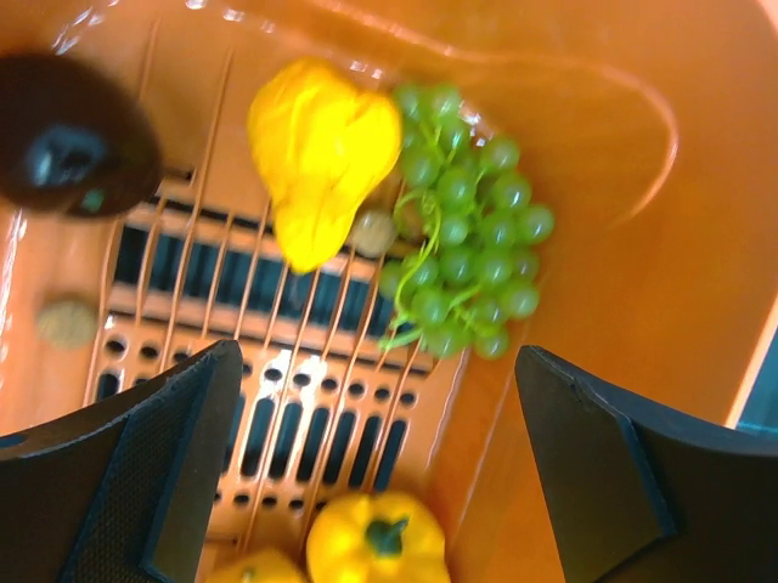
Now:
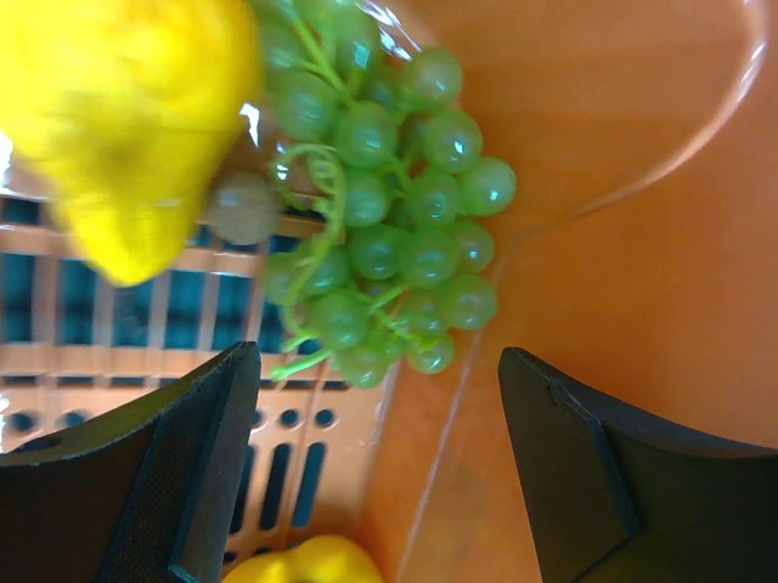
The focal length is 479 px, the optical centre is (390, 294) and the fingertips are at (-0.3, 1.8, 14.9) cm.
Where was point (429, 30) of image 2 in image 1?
[500, 126]
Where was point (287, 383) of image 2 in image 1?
[384, 362]
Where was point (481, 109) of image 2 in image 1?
[534, 174]
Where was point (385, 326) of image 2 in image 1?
[461, 317]
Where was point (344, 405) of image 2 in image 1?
[423, 390]
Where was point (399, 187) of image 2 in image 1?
[475, 222]
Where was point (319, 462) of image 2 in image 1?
[399, 436]
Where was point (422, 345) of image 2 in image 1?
[486, 332]
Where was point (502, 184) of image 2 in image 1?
[544, 222]
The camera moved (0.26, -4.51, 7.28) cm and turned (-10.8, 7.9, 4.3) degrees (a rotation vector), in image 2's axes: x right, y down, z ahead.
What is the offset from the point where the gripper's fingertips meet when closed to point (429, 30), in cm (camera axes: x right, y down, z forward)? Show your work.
In image 1: (500, 126)
Lens distortion: small, but the parallax is too slight for a reliable depth
Depth ≈ 14.8 cm
Right of the camera = (x - centre x) · depth / focal length = (429 - 390) · 14.8 / 479 = 1.2 cm
Down from the camera = (y - centre y) · depth / focal length = (30 - 294) · 14.8 / 479 = -8.2 cm
From the fingertips = (right, down, depth) - fingertips = (1.2, -8.2, 14.8) - (-0.3, 1.8, 14.9) = (1.5, -10.0, -0.1) cm
Between the fingers? no
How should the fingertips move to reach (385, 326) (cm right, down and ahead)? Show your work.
In image 1: (461, 317)
Lens distortion: small
With the camera's turn undone = (461, 317) rotated by (10.8, -7.9, -4.3) degrees = (393, 224)
Shift in y = 224 - 326 = -102 px
Pixels from centre = 224 - 294 = -70 px
Depth = (focal length · move down - pixels from centre · move ahead) / shift = (479 · (-4.51) - (-70) · 7.28) / (-102) = (-2160.29 - (-509.6)) / (-102) = -1650.69 / (-102) = 16.2 cm
Right of the camera = (x - centre x) · depth / focal length = (385 - 390) · 16.2 / 479 = -0.2 cm
Down from the camera = (y - centre y) · depth / focal length = (326 - 294) · 16.2 / 479 = 1.1 cm
From the fingertips = (right, down, depth) - fingertips = (-0.2, 1.1, 16.2) - (-0.3, 1.8, 14.9) = (0.1, -0.7, 1.3) cm
Between the fingers? maybe
